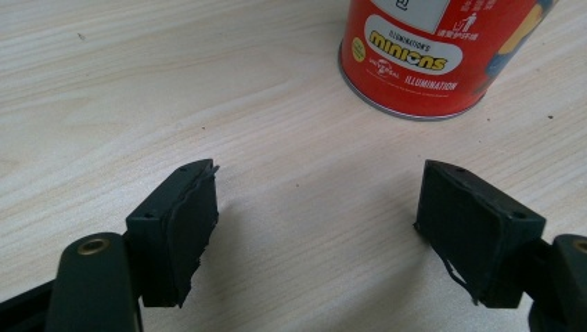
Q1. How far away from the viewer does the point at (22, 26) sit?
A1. about 6.1 inches

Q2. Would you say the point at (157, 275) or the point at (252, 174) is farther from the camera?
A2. the point at (252, 174)

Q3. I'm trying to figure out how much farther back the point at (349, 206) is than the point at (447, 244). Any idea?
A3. about 1.2 inches

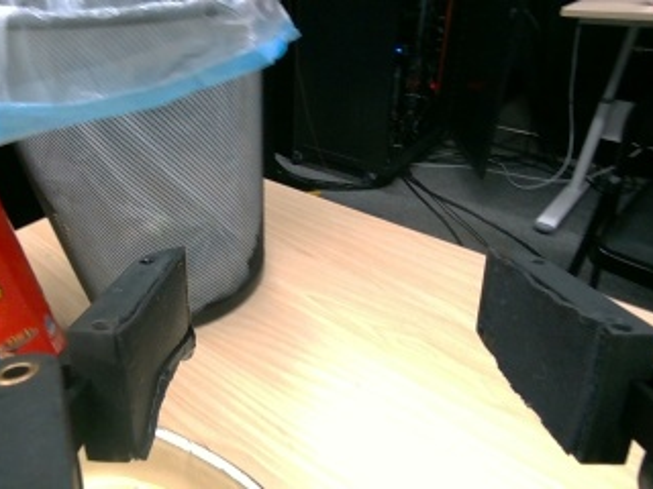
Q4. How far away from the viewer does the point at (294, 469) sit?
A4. about 11.9 inches

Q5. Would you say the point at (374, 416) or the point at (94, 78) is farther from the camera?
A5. the point at (374, 416)

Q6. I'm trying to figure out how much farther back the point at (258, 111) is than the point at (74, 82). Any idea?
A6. about 4.7 inches

